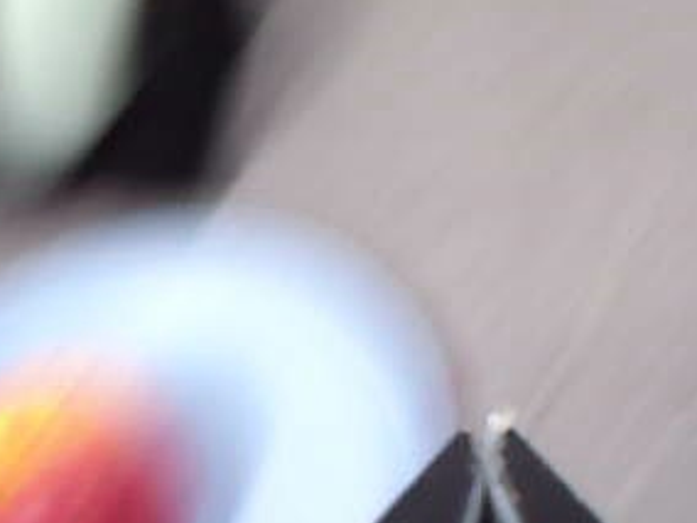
Find the depth of pixel column 60, row 79.
[1] 53.2 centimeters
[2] 37.4 centimeters
[2]
How far away does the apple near column 45, row 492 sit from the point where this was shot?
[1] 105.4 centimeters
[2] 195.0 centimeters
[3] 57.0 centimeters
[4] 30.8 centimeters
[4]
Is pixel column 8, row 202 nearer to the camera than pixel column 560, row 276, or the other way round?
[1] pixel column 8, row 202
[2] pixel column 560, row 276
[2]
Estimate the camera's range to pixel column 8, row 322.
[1] 42.8 centimeters
[2] 79.8 centimeters
[3] 23.0 centimeters
[4] 148.6 centimeters
[1]
When you look at this photo, can you tell me which of the two, pixel column 13, row 273 or pixel column 349, row 426, is positioned farther away from the camera that took it?
[1] pixel column 13, row 273
[2] pixel column 349, row 426
[1]
Please report the distance between the lens and pixel column 138, row 170.
[1] 44.7 centimeters
[2] 25.7 centimeters
[1]
How long would a straight line from the apple near column 45, row 492 to pixel column 560, row 276 be?
[1] 74.6 centimeters
[2] 19.4 centimeters
[3] 9.9 centimeters
[4] 38.0 centimeters
[2]
